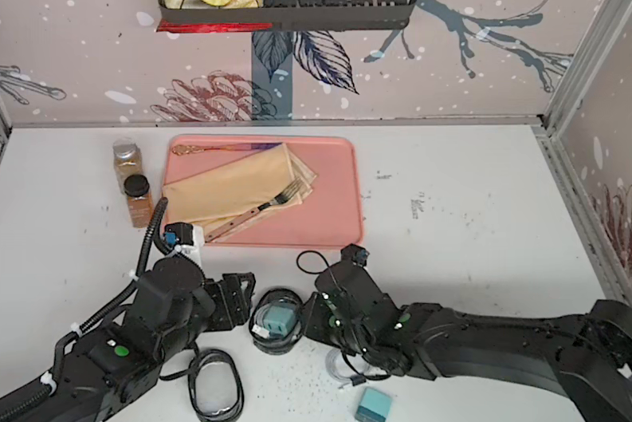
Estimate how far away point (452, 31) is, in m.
1.117
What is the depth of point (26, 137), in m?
1.219
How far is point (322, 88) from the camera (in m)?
1.221
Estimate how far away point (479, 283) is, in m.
0.994
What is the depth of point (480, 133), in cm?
123.1
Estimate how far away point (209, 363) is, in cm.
89.2
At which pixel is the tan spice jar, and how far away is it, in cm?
(127, 157), 104.5 cm
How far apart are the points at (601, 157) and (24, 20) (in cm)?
112.6
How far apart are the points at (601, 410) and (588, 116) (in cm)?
88.4
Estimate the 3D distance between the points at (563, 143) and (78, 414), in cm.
113.5
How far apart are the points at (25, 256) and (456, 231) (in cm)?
78.0
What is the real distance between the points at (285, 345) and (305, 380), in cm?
6.1
